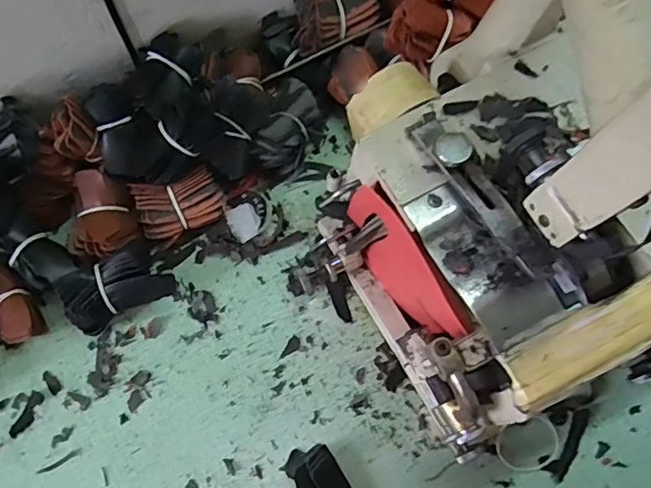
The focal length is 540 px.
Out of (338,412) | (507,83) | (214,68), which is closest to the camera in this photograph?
(507,83)

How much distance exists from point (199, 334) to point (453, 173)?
0.842 ft

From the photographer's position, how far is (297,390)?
18.46 inches

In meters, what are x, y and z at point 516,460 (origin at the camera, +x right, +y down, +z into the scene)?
(0.159, 0.185, 0.467)

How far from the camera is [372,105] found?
41.2 cm

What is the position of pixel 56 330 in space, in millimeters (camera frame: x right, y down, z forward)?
(-247, 79, 465)

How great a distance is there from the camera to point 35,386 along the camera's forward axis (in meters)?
0.446

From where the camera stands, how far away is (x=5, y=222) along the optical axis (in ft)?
1.419

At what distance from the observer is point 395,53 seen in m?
0.551

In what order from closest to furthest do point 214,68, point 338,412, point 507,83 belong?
point 507,83 → point 338,412 → point 214,68

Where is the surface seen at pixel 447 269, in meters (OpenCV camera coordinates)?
(0.079, 0.018, 0.371)

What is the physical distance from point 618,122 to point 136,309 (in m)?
0.392

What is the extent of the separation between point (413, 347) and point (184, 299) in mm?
211

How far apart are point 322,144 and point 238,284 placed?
168 mm

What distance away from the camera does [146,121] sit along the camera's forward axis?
472 mm

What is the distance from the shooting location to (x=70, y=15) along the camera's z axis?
461 millimetres

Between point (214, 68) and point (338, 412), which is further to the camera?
point (214, 68)

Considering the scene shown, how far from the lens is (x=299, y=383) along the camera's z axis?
0.471m

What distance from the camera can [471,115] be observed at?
40.6cm

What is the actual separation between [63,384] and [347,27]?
43.7 cm

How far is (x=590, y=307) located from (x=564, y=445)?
17.4 centimetres

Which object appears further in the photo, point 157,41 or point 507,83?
point 157,41

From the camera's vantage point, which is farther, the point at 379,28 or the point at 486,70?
the point at 379,28
